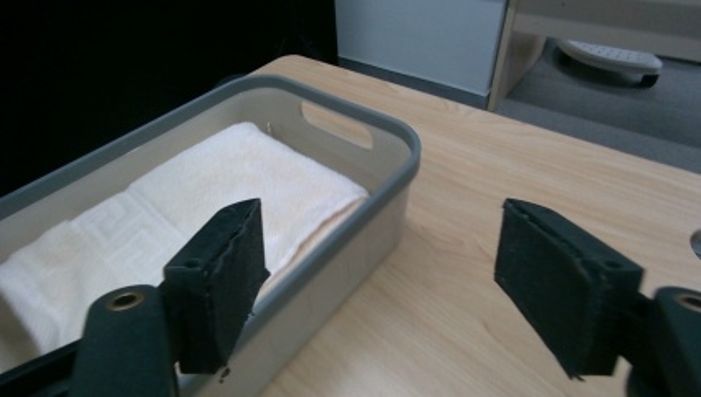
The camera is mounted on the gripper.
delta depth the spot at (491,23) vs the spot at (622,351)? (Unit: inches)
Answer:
45.0 inches
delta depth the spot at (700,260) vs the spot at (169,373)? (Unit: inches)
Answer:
8.2 inches
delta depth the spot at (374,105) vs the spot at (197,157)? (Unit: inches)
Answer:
6.2 inches
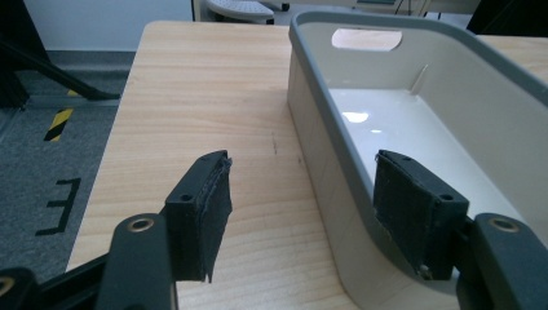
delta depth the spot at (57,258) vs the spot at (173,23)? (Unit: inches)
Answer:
10.8 inches
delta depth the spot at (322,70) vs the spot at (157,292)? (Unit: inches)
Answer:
10.8 inches
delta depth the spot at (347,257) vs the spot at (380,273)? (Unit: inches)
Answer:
1.4 inches
